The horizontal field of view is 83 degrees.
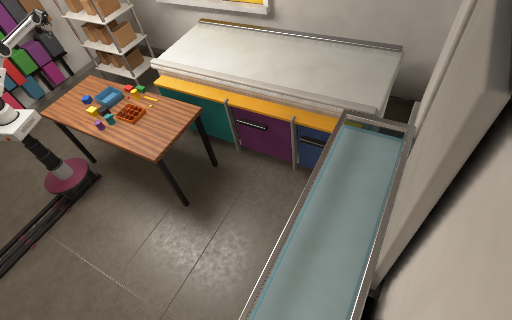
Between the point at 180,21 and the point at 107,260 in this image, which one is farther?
the point at 180,21

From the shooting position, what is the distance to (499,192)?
510mm

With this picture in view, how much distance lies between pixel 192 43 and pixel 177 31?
1542 mm

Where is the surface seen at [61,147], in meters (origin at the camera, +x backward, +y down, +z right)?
(-3.846, -0.167, -2.601)

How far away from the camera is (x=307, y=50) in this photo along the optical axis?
2809 mm

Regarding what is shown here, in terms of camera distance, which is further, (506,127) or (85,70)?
(85,70)

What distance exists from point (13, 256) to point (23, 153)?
1587mm

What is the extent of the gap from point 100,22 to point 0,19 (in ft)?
4.72

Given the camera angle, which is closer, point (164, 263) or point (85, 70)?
point (164, 263)

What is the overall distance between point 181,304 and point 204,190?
112.3 cm

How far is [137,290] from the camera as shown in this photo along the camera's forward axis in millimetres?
2532

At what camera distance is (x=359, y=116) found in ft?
6.36

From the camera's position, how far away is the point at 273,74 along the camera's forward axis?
2641mm

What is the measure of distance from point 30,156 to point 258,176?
3.11 meters

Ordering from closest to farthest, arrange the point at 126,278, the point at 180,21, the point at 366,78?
the point at 366,78 → the point at 126,278 → the point at 180,21

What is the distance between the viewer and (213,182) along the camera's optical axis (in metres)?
3.15

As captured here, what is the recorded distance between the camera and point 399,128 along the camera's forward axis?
184.3cm

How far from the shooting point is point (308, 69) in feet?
8.59

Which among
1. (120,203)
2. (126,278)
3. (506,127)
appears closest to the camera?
(506,127)

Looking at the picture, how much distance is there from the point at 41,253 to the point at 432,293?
344.5 cm

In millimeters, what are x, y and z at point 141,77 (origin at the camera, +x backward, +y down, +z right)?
(-4647, -1333, -1850)

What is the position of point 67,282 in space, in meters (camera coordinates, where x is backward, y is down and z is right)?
(-2.663, 1.134, -1.745)

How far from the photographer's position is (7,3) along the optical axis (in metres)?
3.67
